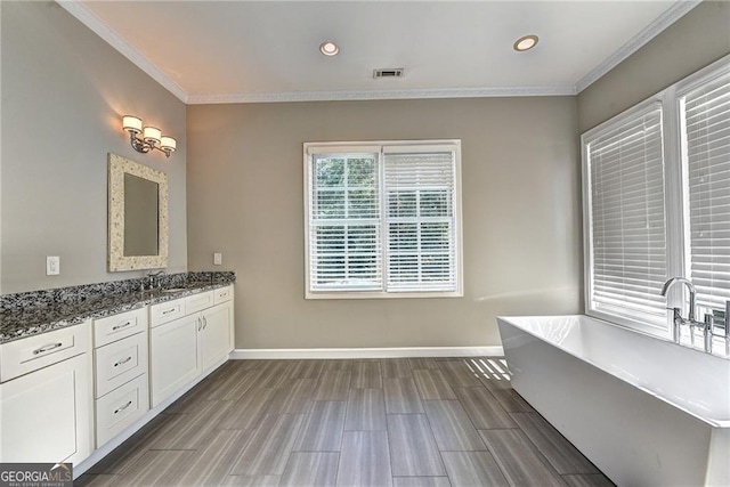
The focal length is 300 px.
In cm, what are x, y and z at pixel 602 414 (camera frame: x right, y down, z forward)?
(128, 92, 163)

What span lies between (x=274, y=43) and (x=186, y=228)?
220 centimetres

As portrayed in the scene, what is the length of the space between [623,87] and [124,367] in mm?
4661

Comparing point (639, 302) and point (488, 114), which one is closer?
point (639, 302)

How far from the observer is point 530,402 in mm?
2383

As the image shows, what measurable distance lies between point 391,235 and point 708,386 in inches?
103

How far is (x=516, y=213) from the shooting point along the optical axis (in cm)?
349

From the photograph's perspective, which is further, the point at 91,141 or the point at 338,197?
the point at 338,197

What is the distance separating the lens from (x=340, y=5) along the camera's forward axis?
88.4 inches

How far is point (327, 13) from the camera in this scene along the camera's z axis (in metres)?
2.32

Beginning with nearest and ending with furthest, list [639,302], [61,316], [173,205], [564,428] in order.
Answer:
1. [61,316]
2. [564,428]
3. [639,302]
4. [173,205]

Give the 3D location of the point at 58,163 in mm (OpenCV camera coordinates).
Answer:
(-2089, -545, 2074)

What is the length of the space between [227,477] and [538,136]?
418cm

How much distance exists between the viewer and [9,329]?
1.37 meters

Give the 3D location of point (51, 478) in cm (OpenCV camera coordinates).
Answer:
(-158, 119, 154)

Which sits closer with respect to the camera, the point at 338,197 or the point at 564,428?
the point at 564,428

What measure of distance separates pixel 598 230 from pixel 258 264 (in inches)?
147

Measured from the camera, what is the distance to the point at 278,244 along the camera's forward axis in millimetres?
3535

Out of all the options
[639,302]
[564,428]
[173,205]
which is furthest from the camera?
[173,205]

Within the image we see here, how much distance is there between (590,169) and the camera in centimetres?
330

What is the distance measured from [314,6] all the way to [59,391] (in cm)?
286

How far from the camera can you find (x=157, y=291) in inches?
105

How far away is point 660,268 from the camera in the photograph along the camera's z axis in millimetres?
2484
